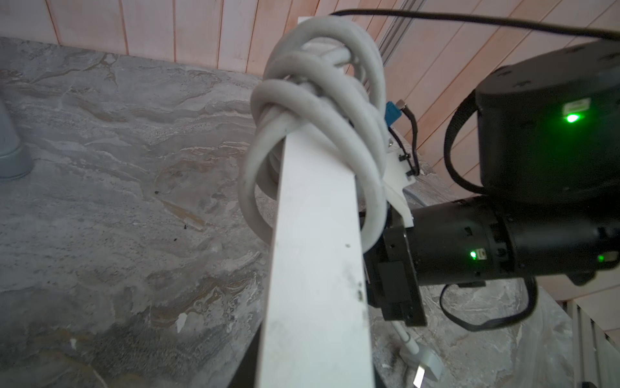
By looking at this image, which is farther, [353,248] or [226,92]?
[226,92]

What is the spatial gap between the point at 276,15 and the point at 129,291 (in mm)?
489

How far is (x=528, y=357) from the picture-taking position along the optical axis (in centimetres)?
31.1

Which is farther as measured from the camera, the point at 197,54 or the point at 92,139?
the point at 197,54

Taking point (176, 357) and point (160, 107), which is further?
point (160, 107)

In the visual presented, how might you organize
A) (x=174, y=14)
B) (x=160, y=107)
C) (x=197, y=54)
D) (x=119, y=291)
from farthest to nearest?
(x=197, y=54)
(x=174, y=14)
(x=160, y=107)
(x=119, y=291)

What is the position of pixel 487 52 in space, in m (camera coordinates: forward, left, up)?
(0.494, -0.416, 0.311)

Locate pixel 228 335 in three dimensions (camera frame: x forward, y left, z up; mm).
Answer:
(179, 62, -105)

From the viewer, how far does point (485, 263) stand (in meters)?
0.127

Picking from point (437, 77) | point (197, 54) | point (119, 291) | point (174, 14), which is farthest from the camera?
point (437, 77)

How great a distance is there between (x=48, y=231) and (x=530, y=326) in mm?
622

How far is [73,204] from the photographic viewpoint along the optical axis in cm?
18.6

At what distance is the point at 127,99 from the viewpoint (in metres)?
0.277

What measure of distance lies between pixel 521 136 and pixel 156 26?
466mm

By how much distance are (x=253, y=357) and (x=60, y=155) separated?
0.275 m

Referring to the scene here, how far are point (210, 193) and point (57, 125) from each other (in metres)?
0.160

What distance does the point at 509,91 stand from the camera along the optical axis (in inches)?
3.89

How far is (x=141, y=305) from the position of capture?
167mm

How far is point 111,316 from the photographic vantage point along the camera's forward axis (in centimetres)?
15.6

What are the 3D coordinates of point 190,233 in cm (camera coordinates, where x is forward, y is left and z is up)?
(21.3, 11.2, -3.2)

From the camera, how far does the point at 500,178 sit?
0.385 ft

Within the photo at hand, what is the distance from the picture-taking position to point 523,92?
94 millimetres

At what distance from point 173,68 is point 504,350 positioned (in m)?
0.631
